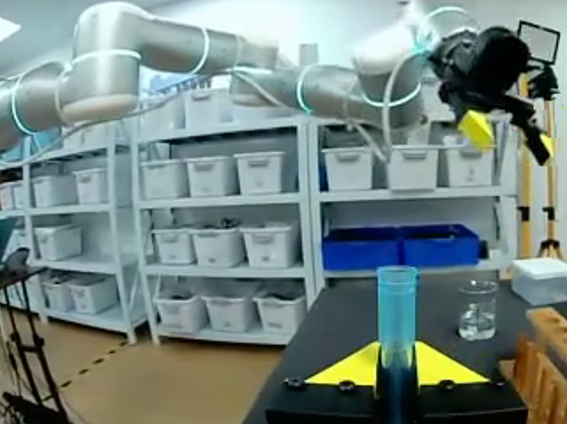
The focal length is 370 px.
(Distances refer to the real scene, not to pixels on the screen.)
How long would a straight line from the spot at pixel (377,211) to the spot at pixel (405,39) be?
=> 2.04 metres.
Estimate how far from the lens the spot at pixel (204,389) is.
=> 1.81 metres.
Tell me the distance between the spot at pixel (260,221) and the spot at pixel (219,304).
=> 0.67 metres.
